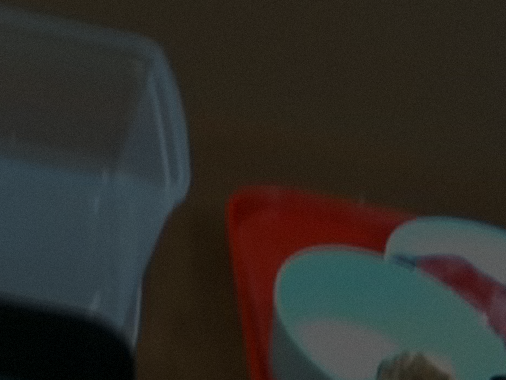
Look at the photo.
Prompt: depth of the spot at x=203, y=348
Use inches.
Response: 14.9 inches

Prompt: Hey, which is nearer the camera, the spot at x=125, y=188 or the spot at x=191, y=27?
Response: the spot at x=125, y=188

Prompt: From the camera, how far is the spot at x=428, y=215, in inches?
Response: 23.7 inches

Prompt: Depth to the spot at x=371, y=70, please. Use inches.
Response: 25.4 inches

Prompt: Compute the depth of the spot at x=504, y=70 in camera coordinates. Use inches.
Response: 26.5 inches

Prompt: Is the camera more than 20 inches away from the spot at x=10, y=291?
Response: no

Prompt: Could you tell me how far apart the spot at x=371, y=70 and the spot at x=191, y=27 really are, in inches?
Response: 6.6 inches

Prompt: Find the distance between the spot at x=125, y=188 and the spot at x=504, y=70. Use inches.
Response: 19.0 inches

